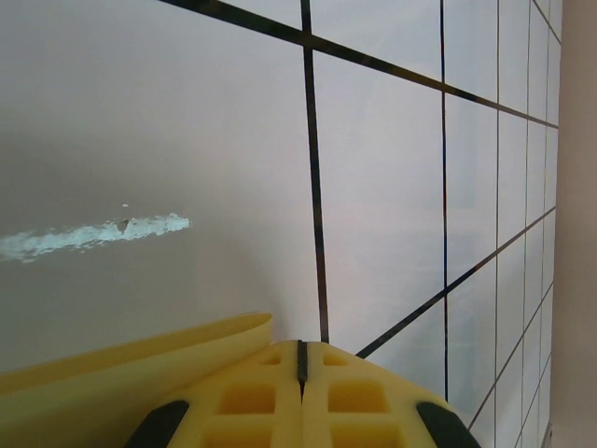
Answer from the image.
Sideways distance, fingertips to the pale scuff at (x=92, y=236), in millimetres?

Left 36 mm.

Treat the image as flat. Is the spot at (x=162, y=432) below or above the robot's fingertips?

Below.

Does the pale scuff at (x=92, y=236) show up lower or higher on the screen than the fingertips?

Higher.

